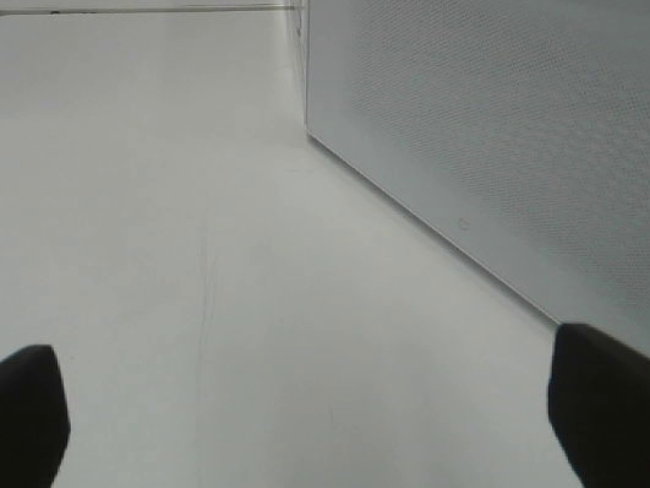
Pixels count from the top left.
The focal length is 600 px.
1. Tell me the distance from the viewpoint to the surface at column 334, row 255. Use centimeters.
It's 46.5 centimeters away.
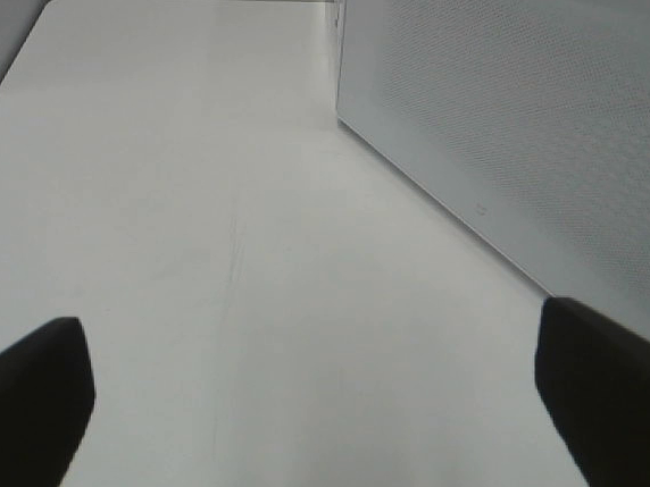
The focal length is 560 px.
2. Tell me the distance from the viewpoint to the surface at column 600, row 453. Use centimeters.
It's 10.3 centimeters away.
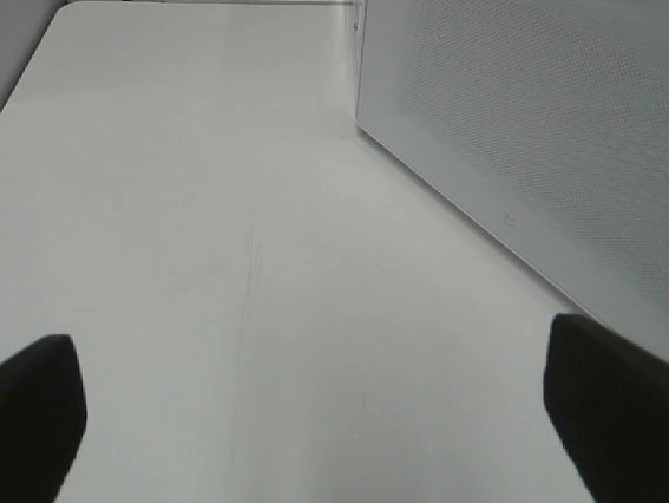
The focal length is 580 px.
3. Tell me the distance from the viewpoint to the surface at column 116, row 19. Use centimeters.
It's 67.0 centimeters away.
